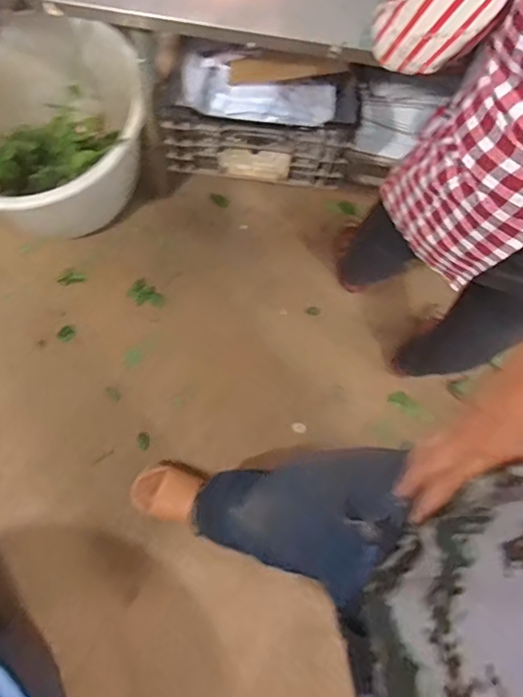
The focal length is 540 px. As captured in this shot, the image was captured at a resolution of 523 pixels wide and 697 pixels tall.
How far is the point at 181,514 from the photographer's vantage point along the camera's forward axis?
3.952ft

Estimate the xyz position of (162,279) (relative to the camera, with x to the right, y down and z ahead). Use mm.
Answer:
(-267, -188, 1424)

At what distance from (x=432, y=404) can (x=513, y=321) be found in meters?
0.419

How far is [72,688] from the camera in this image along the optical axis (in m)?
1.177

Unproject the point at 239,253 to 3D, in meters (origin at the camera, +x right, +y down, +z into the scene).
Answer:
(-0.061, -0.262, 1.461)

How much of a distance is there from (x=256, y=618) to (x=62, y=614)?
1.373 feet

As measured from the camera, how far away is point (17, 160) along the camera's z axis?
1.269m

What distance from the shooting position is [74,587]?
1.255m

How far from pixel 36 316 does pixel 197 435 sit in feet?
1.702

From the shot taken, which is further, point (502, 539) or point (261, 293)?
point (261, 293)

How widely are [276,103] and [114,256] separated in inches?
24.34

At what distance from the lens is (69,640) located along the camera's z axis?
1210 mm

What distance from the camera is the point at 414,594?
42.4 centimetres

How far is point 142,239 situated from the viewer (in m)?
1.429

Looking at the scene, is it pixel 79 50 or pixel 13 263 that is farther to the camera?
pixel 13 263

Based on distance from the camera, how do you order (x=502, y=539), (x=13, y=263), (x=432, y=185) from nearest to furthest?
(x=502, y=539), (x=432, y=185), (x=13, y=263)

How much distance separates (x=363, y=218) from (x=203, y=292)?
47.7 cm

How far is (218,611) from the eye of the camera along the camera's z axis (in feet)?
4.282

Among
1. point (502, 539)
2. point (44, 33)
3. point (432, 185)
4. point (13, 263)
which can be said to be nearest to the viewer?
point (502, 539)

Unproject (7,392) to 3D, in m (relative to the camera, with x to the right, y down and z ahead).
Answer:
(-0.635, 0.108, 1.332)

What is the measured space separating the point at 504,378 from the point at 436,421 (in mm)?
825

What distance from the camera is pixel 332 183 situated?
3.866 ft

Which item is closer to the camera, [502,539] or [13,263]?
[502,539]
